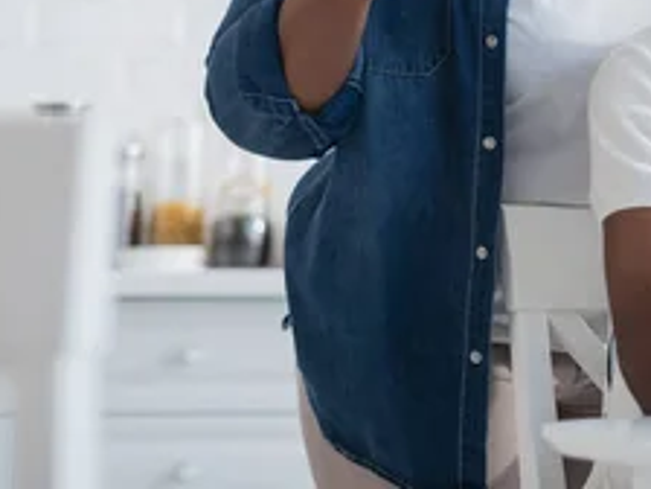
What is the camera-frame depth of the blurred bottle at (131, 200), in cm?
543.1
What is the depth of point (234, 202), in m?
5.33
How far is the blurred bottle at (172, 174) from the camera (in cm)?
552.8
